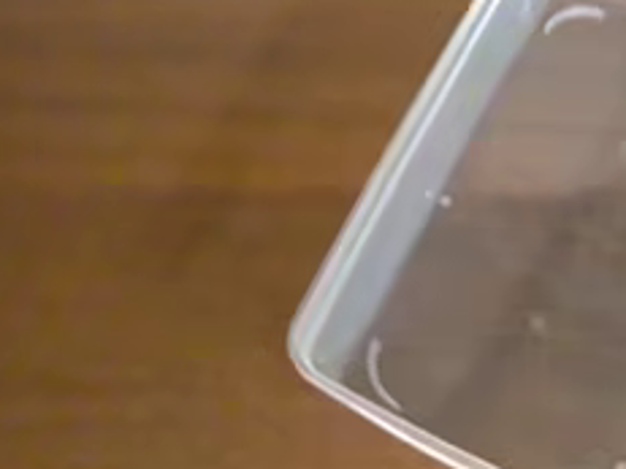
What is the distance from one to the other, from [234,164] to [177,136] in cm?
3.7

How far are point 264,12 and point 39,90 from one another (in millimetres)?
137

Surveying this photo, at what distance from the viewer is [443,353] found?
46.5 centimetres

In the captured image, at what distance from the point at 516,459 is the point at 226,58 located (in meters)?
0.29

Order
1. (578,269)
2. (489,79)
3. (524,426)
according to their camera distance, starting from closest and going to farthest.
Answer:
(524,426), (578,269), (489,79)

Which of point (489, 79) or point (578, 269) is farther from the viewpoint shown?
point (489, 79)

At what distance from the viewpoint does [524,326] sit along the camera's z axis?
465 millimetres

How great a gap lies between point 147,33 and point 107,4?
32mm

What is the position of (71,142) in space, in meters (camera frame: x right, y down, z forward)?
(-0.132, -0.050, 0.536)

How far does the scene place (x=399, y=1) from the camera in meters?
0.55

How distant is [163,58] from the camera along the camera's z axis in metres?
0.55

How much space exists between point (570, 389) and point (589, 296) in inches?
2.10

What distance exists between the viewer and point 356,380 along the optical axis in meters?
0.47

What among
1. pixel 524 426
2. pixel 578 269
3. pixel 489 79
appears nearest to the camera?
pixel 524 426

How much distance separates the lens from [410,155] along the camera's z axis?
431 mm

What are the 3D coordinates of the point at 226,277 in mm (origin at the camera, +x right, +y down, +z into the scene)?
(-45, 24, 495)

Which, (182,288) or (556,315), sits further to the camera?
(182,288)

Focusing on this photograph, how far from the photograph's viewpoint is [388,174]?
407 mm

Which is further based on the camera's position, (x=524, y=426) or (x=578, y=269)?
(x=578, y=269)

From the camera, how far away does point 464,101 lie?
0.51m

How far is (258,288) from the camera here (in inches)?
19.31

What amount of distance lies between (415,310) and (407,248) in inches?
1.41

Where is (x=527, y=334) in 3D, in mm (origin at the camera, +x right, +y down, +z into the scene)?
(116, 54, 463)
